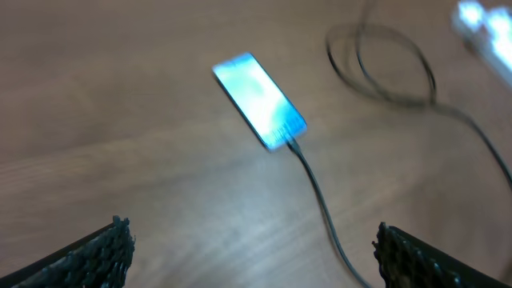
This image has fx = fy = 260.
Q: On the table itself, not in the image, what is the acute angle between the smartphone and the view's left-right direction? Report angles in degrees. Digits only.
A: 57
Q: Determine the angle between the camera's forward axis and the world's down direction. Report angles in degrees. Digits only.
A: 27
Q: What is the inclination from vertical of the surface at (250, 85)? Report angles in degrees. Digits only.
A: 89
